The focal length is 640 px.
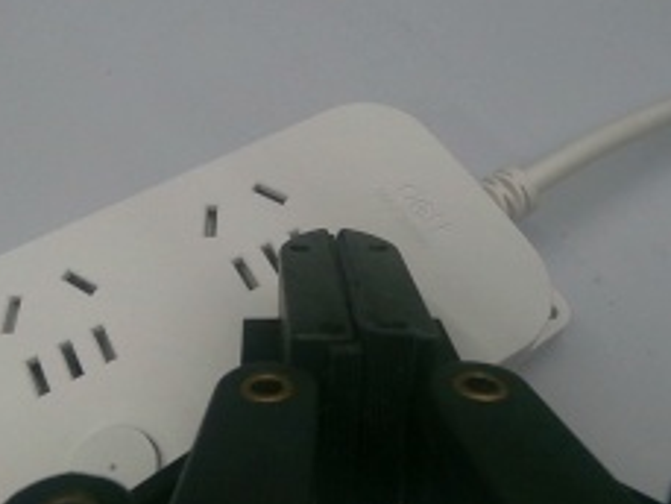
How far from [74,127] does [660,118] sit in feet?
0.53

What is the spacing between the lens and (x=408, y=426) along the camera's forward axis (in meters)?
0.08

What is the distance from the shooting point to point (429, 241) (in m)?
0.13

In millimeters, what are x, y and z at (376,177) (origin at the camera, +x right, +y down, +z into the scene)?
(8, -16, 134)

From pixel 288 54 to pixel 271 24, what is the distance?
1.5 cm

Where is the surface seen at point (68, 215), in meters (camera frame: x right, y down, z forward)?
(-0.070, -0.010, 0.160)

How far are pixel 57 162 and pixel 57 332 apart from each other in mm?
75

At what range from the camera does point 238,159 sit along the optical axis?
134 mm

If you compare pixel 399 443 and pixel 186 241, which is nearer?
pixel 399 443

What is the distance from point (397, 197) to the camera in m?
0.13

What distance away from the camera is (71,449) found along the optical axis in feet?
0.33

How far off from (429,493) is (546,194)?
0.12m

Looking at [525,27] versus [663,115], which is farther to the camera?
[525,27]

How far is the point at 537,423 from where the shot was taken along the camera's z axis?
0.225 feet

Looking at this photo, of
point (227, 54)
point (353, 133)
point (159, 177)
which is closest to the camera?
point (353, 133)

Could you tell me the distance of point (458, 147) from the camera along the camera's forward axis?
180 millimetres

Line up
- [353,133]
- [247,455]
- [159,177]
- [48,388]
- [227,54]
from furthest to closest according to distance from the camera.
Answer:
[227,54] → [159,177] → [353,133] → [48,388] → [247,455]

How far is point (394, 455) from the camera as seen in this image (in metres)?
0.08

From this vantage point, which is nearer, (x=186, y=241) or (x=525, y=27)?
(x=186, y=241)

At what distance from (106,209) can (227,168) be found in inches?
1.03

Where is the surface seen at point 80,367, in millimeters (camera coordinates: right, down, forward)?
(-46, 21, 110)

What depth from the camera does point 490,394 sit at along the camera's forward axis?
75 millimetres
